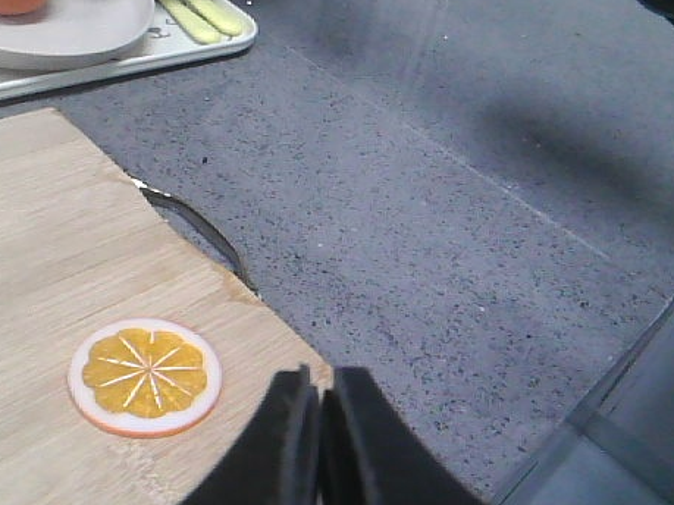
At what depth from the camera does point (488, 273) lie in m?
0.411

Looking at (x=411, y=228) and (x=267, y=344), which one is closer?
(x=267, y=344)

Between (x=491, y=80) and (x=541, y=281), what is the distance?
25.0 centimetres

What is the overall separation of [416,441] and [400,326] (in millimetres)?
269

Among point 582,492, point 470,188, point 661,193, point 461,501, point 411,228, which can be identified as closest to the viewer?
point 461,501

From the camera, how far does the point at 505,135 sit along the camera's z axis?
540 millimetres

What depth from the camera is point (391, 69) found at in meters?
0.580

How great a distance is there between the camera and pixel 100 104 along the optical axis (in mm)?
451

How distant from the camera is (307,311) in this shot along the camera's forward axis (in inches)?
14.04

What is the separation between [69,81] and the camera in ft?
1.470

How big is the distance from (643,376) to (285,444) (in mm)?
1317

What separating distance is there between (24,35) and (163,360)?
29.4cm

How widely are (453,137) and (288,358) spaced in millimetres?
268

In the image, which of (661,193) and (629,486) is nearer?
(661,193)

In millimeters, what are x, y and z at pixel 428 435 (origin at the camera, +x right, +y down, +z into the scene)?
(40, 80, 317)

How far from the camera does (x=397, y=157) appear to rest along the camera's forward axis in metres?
0.483

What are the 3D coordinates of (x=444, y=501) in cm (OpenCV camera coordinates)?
(1.2, 2.7, 7.9)

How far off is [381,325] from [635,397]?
1.105m

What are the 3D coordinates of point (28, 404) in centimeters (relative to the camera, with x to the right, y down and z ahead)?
(-11.4, 5.6, 26.6)

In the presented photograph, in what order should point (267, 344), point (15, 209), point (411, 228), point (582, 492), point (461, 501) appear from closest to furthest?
point (461, 501), point (267, 344), point (15, 209), point (411, 228), point (582, 492)

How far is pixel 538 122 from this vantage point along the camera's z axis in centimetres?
56.6

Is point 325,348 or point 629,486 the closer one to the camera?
point 325,348

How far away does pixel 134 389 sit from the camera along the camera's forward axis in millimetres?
276
